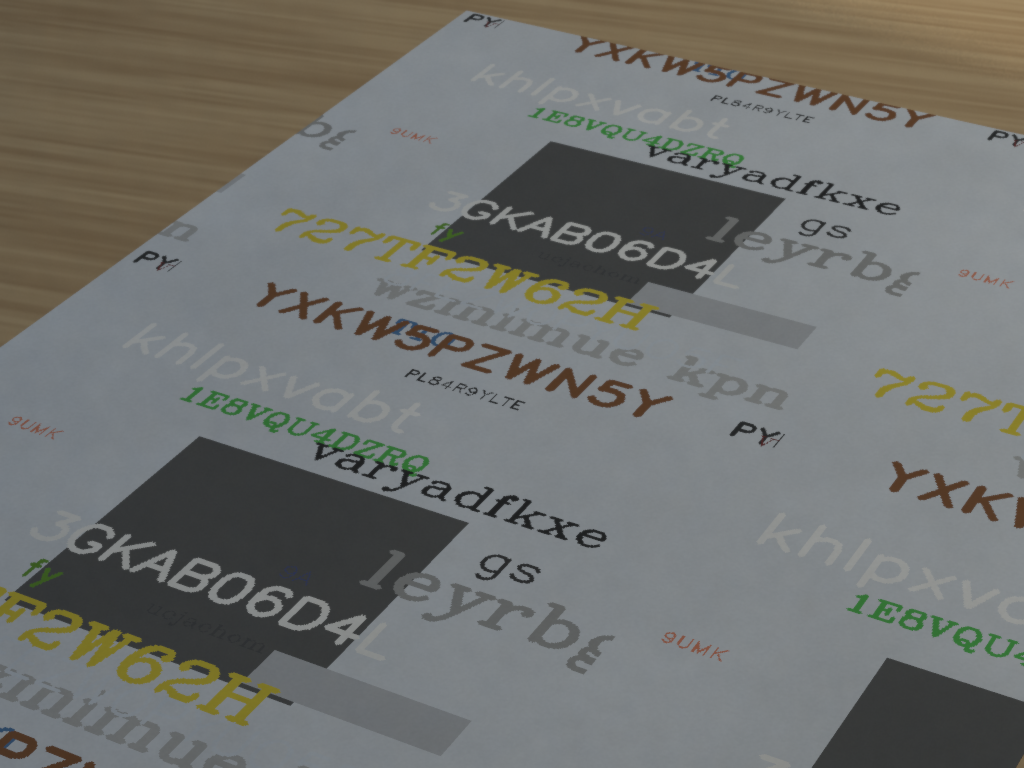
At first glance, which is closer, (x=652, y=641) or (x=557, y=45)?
(x=652, y=641)

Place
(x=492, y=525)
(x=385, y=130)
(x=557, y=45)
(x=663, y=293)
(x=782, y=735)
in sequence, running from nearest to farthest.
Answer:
(x=782, y=735)
(x=492, y=525)
(x=663, y=293)
(x=385, y=130)
(x=557, y=45)

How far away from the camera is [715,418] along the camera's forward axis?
17.81 inches

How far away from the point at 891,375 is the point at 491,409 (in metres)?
0.075

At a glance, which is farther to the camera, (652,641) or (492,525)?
(492,525)

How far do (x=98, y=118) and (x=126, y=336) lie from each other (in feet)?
0.315

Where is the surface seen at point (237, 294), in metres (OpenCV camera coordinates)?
(-0.054, -0.018, 0.492)

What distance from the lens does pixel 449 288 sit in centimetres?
49.3

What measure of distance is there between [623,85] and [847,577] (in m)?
0.189

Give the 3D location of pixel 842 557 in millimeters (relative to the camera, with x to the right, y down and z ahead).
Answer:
(55, 29, 416)

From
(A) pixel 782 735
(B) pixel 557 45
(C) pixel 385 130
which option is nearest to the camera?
(A) pixel 782 735

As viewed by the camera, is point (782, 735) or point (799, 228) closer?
point (782, 735)

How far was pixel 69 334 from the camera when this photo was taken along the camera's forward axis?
47.9cm

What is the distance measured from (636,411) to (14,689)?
0.416 feet

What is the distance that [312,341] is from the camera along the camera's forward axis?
1.563ft

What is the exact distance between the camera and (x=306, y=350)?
18.64 inches

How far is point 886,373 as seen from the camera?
0.465 m

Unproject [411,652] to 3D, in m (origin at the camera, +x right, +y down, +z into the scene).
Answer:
(-0.016, 0.043, 0.396)

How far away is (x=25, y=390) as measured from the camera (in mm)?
463

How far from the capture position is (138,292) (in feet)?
1.616

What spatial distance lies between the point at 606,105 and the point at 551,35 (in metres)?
0.040

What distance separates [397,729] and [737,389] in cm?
11.2

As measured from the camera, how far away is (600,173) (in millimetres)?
533
